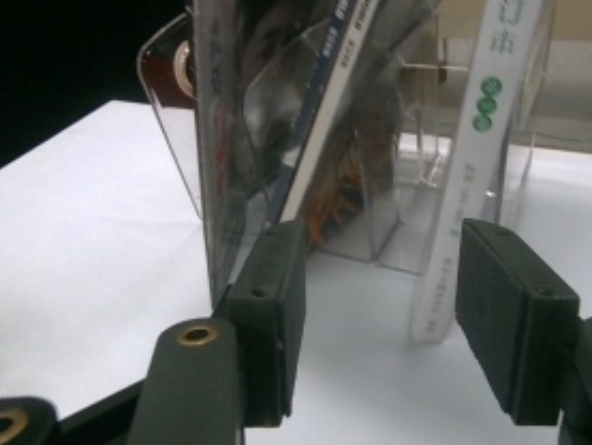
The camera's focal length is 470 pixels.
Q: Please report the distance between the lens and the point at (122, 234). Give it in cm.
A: Around 41.5 centimeters.
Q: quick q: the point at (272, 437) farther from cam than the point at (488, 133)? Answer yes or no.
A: yes
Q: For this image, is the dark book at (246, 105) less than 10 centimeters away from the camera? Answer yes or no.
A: no
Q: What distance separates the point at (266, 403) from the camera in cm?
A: Maybe 7.6 centimeters.
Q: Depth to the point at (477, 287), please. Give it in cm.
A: Depth: 8.8 centimeters.
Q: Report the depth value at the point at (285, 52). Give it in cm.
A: Looks like 25.9 centimeters.
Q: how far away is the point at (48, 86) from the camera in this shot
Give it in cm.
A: The camera is 138.9 centimeters from the point at (48, 86).
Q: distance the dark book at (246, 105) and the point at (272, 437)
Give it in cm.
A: Looks like 17.8 centimeters.
